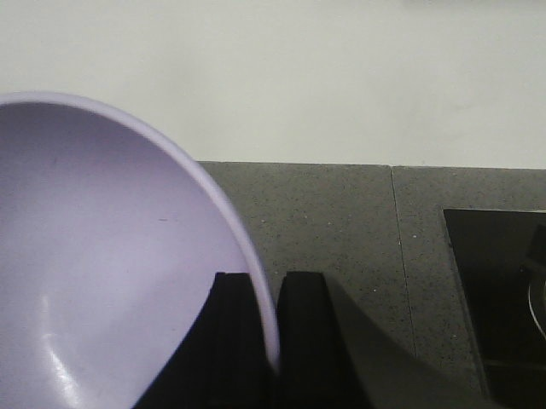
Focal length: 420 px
Operator: Let me know the depth of the spot at x=455, y=82.
Robot: 22.3 inches
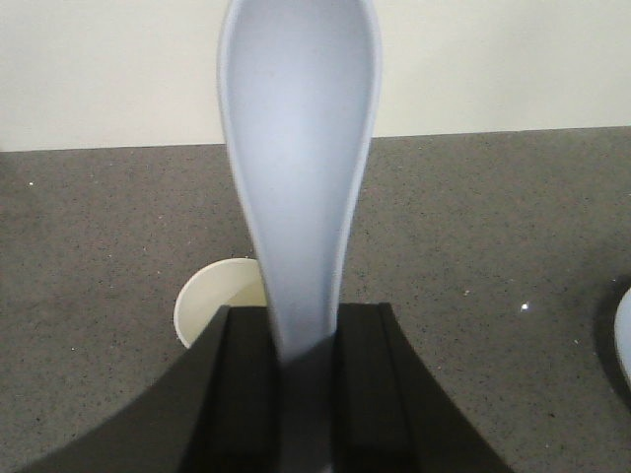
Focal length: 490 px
Operator: Let me know the depth of the spot at x=450, y=264.
Robot: 21.2 inches
